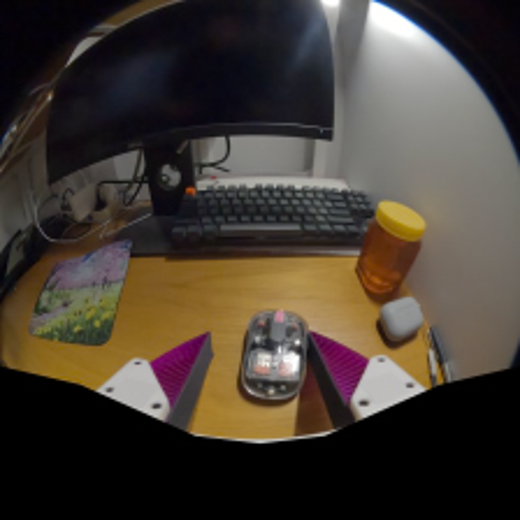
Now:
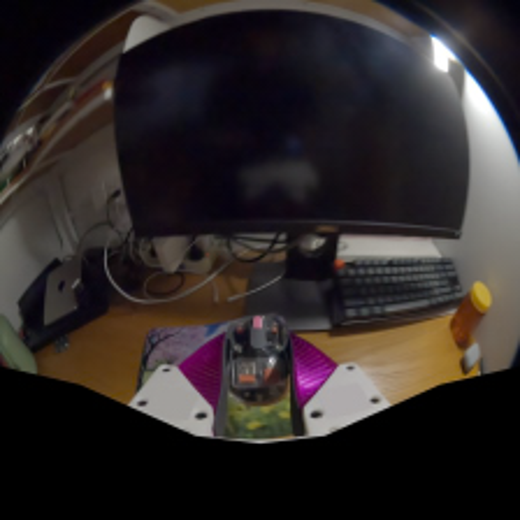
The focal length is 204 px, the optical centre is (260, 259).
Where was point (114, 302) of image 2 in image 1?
[46, 251]
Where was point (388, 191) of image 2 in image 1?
[188, 99]
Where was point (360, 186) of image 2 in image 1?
[160, 104]
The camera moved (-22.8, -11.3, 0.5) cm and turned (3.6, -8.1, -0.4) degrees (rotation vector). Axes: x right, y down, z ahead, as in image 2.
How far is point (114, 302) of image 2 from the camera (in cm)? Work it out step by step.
Match in image 1: (46, 251)
Lens distortion: too large to triangulate
Depth ~ 40.3 cm
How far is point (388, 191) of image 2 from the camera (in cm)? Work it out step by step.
Match in image 1: (188, 99)
Lens distortion: too large to triangulate
Depth ~ 21.0 cm
